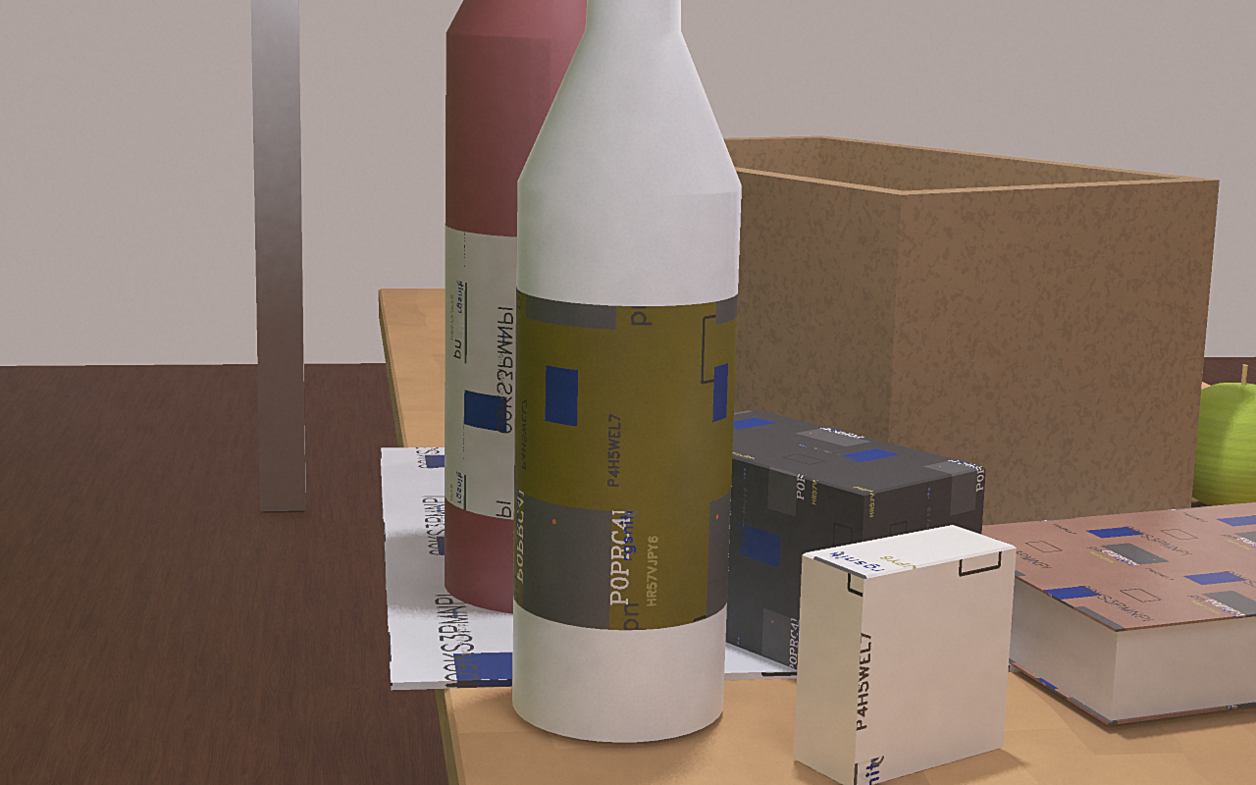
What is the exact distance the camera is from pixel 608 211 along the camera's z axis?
0.595m

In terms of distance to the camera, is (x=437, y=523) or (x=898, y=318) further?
(x=437, y=523)

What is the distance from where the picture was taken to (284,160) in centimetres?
363.5

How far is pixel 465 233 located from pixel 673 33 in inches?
6.43

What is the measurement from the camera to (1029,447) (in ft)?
2.788

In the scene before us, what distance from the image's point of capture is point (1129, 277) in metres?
0.865

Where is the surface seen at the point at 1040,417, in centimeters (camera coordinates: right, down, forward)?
(18.9, 1.1, 85.0)

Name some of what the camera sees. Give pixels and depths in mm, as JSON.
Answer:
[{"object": "box", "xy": [903, 654], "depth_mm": 604}]

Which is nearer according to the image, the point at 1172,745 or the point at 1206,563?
the point at 1172,745

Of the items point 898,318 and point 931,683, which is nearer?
point 931,683

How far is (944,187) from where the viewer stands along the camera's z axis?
1.029 metres

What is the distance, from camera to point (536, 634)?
0.637 metres

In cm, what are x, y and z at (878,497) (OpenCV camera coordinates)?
(9.1, 3.8, 67.2)

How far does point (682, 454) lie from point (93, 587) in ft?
9.345

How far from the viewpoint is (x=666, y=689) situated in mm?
632

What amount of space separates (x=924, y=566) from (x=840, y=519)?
0.078 meters

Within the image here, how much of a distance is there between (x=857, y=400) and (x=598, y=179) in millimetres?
256

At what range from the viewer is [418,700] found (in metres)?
2.785
